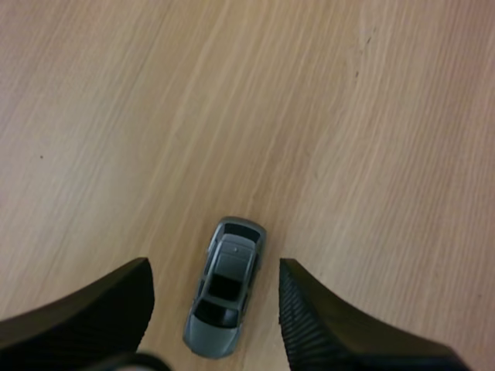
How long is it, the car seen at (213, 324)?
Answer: My estimate is 6.7 cm.
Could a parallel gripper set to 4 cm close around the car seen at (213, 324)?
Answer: Yep
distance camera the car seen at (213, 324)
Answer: The depth is 13.9 cm.
